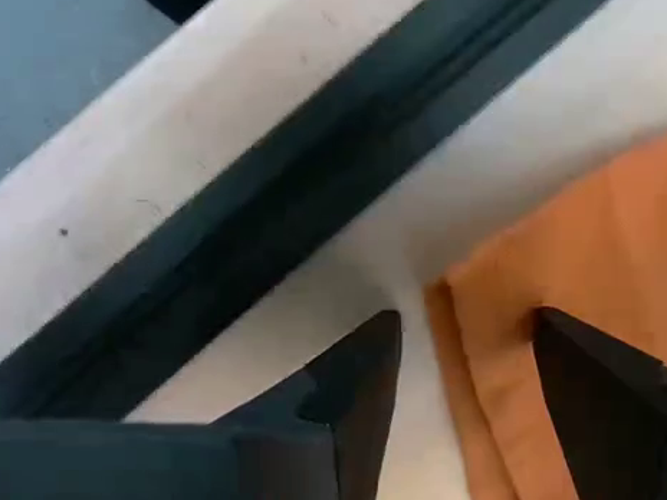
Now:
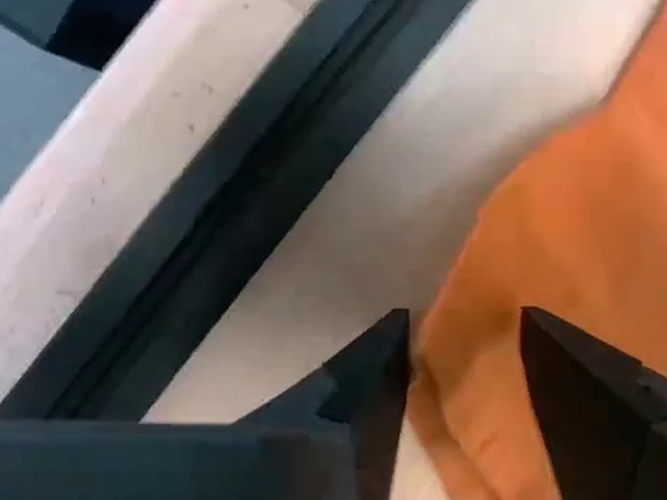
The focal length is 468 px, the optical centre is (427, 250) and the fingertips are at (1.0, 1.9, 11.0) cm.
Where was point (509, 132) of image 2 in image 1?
[596, 140]
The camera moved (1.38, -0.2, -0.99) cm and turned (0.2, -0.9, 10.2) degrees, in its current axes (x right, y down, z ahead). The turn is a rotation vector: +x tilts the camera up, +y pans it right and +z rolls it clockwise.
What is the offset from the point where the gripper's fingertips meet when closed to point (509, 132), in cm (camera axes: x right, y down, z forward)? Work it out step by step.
In image 1: (596, 140)
Lens distortion: small
Without the rotation = (596, 140) rotated by (-0.2, 0.9, -10.2) degrees = (582, 112)
Parallax in x = 582 - 509 = 73 px
Pixels from centre = 582 - 427 = 155 px
Depth = (focal length × move right - pixels from centre × move ahead) / parallax = (468 × 1.38 - 155 × (-0.99)) / 73 = (645.84 - (-153.45)) / 73 = 799.29 / 73 = 10.9 cm
Right of the camera = (x - centre x) × depth / focal length = (509 - 427) × 10.9 / 468 = 1.9 cm
Down from the camera = (y - centre y) × depth / focal length = (132 - 250) × 10.9 / 468 = -2.7 cm
Offset = (right, down, depth) - fingertips = (1.9, -2.7, 10.9) - (1.0, 1.9, 11.0) = (0.9, -4.6, -0.1) cm
If I closed now, would that point be between the fingertips? no
